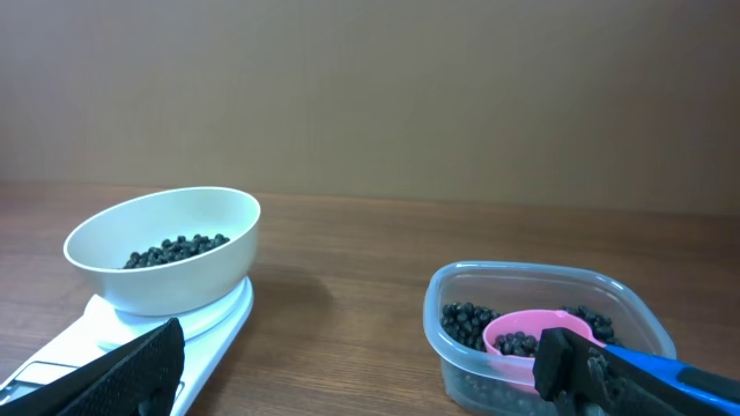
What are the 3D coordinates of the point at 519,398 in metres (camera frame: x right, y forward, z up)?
(0.103, 0.248, -0.128)

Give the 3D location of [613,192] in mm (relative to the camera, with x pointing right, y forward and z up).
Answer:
(382, 575, 23)

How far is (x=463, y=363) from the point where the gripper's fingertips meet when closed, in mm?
170

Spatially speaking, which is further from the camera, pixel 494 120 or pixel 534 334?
pixel 494 120

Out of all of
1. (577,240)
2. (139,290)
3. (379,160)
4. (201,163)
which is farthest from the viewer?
(201,163)

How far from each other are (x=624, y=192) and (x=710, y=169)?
0.365 feet

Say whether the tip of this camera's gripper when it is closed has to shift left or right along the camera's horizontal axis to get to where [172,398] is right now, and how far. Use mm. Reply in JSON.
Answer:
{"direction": "left", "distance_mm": 47}

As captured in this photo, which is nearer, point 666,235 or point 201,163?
point 666,235

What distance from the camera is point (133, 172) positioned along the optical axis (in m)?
0.72

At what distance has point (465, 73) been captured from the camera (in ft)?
1.78

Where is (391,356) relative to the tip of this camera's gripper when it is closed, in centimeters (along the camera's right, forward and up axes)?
(2.2, 23.6, -9.7)

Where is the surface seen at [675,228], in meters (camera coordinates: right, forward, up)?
(0.440, 0.527, -0.030)

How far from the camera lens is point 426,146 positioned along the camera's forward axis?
0.60m

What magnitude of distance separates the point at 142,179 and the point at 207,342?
527mm

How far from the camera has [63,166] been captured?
73.9 centimetres

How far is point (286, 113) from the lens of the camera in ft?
2.02

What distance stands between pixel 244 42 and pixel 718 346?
26.66 inches

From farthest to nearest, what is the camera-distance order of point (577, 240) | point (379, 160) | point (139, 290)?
point (379, 160), point (577, 240), point (139, 290)

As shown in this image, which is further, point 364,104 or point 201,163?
point 201,163

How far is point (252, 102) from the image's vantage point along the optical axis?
2.022ft

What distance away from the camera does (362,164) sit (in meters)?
0.63

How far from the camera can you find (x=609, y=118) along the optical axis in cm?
53.3

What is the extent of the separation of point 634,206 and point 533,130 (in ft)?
0.67

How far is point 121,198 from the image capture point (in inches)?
26.17

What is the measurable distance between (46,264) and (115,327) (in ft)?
0.83

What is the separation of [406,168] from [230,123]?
30.8 cm

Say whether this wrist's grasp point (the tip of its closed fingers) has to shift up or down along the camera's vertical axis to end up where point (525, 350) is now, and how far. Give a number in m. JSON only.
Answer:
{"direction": "down", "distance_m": 0.076}
